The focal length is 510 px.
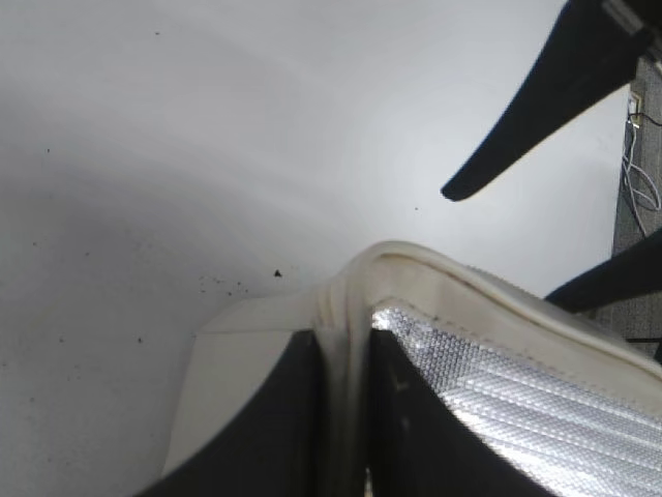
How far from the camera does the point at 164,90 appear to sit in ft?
0.78

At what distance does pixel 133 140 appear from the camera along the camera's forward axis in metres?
0.23

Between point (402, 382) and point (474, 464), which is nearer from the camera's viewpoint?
point (474, 464)

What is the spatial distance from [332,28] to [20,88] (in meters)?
0.15

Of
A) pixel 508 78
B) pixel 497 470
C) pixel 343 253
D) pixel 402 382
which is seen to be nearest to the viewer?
pixel 497 470

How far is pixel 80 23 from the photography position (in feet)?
0.75

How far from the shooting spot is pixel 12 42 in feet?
0.71

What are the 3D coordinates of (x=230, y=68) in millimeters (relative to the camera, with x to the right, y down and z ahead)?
(-50, -80, 253)

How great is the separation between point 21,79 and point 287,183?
12.2cm

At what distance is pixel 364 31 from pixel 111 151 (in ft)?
0.50

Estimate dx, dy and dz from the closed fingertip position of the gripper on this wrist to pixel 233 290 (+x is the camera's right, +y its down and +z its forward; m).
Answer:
(-0.048, -0.008, 0.117)

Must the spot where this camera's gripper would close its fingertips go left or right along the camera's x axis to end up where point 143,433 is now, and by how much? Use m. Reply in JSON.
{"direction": "left", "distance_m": 0.081}

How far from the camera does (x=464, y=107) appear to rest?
31.1cm

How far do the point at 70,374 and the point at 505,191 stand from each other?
251 millimetres

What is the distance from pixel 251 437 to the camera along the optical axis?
7.6 centimetres

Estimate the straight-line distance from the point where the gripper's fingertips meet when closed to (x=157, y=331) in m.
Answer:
0.13

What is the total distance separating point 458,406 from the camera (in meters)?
0.18

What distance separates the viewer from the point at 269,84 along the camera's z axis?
0.854 ft

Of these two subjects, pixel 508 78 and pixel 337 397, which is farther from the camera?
pixel 508 78

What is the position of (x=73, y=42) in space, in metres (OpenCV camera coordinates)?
(-0.113, -0.083, 0.225)

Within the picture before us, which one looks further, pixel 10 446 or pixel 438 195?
pixel 438 195

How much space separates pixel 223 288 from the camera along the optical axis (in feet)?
0.77

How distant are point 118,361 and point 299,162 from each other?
12.4 centimetres

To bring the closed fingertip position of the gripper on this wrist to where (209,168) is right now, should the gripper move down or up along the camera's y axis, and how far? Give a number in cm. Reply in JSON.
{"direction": "up", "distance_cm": 6.5}

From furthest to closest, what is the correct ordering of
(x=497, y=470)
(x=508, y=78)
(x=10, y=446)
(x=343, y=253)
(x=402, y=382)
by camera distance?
(x=508, y=78) > (x=343, y=253) > (x=10, y=446) > (x=402, y=382) > (x=497, y=470)

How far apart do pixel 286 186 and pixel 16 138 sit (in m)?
0.12

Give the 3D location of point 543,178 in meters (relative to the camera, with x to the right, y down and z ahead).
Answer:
(0.136, -0.034, 0.328)
